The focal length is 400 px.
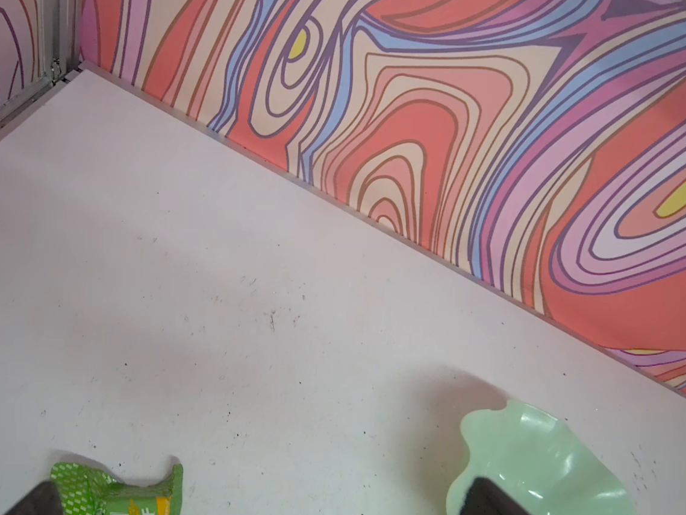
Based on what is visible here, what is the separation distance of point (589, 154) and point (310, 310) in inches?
14.67

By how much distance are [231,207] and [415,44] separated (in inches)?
10.18

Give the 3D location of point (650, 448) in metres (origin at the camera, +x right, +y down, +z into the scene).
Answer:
(0.387, 0.235, 0.611)

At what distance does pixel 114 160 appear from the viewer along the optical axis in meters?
0.394

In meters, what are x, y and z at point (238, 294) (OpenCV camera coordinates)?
(-0.105, 0.034, 0.388)

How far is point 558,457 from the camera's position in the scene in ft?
1.412

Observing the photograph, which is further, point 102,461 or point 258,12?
point 258,12

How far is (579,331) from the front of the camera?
0.728m

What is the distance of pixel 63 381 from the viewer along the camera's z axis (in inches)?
10.13

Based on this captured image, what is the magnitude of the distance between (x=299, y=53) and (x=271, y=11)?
0.166 feet

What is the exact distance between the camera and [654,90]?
50.1cm

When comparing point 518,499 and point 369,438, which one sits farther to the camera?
point 518,499

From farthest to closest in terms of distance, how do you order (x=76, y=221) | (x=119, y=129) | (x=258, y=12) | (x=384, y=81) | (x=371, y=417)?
(x=384, y=81) → (x=258, y=12) → (x=119, y=129) → (x=371, y=417) → (x=76, y=221)

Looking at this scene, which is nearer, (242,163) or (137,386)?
(137,386)

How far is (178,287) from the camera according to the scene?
0.354 meters

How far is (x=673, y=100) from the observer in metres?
0.507

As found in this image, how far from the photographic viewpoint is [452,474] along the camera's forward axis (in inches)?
16.15

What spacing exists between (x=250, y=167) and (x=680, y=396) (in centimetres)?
73.5

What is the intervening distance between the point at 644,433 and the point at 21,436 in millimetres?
732

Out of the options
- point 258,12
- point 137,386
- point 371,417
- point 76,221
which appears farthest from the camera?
point 258,12

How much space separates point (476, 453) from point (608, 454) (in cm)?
26.1

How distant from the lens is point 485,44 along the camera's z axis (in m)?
0.474

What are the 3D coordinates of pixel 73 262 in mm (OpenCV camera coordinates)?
(-232, 3, 310)
